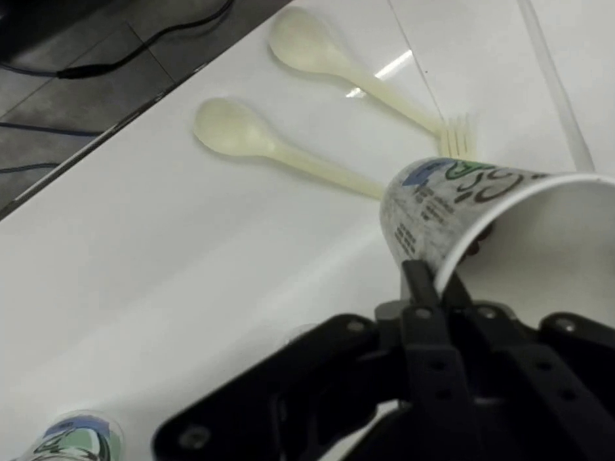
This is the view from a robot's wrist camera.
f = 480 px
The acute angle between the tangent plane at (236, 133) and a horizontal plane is 2°.
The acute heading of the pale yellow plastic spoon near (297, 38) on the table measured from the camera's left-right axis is 24°.
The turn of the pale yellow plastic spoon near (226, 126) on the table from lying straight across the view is 17°.
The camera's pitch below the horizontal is 71°.
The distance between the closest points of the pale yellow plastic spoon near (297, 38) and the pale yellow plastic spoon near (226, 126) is 3.8 centimetres.
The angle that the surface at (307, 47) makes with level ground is 2°.
